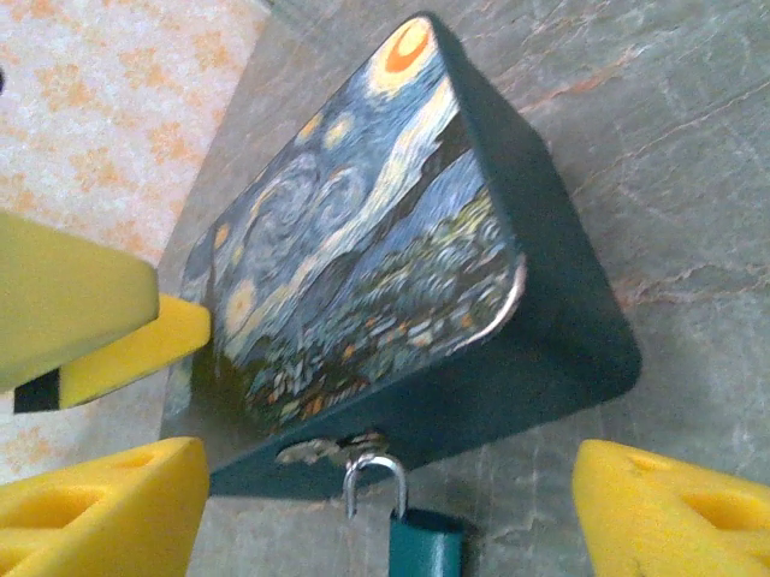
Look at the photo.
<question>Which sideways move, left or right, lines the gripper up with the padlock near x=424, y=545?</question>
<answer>Right</answer>
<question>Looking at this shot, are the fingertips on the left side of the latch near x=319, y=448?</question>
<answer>No</answer>
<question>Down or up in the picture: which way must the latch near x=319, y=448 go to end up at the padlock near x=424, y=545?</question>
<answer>Down</answer>
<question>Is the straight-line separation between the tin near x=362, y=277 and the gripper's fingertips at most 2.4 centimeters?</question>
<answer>No</answer>
